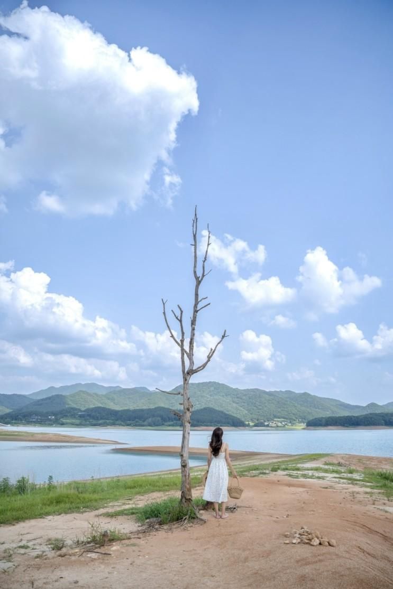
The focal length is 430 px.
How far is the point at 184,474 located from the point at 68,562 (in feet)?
10.6

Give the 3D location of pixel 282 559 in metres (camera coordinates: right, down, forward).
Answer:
(1.29, 3.99, 6.43)

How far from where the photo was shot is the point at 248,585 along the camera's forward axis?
5.71 m

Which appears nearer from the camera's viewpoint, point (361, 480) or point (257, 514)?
point (257, 514)

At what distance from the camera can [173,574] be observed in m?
6.21

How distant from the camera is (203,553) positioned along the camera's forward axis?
7.10 meters

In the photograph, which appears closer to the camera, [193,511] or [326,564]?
[326,564]

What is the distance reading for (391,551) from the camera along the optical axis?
7.12 meters

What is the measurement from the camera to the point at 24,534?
966 centimetres

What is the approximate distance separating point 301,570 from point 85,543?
4.38 meters

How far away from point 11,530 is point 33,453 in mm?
44275

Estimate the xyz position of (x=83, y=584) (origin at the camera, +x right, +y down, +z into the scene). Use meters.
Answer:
(-1.58, 4.06, 5.96)

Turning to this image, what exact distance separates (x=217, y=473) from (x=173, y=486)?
9.19 meters

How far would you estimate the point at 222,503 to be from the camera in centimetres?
964

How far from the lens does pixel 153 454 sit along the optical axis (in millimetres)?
54344

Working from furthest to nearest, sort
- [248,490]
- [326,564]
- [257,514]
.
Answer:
[248,490] > [257,514] > [326,564]

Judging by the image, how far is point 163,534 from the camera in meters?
8.60

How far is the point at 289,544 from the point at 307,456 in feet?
105

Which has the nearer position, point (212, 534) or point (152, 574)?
point (152, 574)

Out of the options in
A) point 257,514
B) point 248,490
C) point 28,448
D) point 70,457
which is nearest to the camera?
point 257,514

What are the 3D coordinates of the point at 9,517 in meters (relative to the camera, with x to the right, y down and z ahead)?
(-5.07, 6.04, 11.54)

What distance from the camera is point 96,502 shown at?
562 inches

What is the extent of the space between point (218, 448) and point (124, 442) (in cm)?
7549
